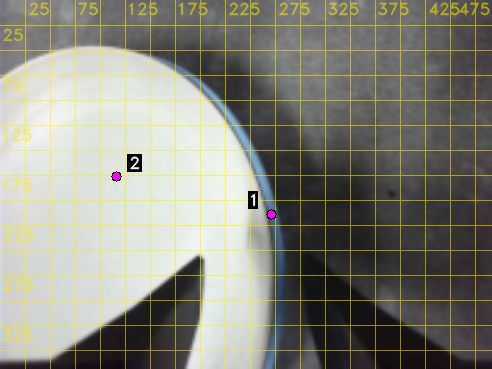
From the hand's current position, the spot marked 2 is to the left.
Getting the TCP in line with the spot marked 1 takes 0.01 meters to the right and 0.02 meters up.
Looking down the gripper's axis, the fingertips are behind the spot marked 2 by 0.06 meters.
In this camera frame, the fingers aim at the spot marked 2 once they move up.
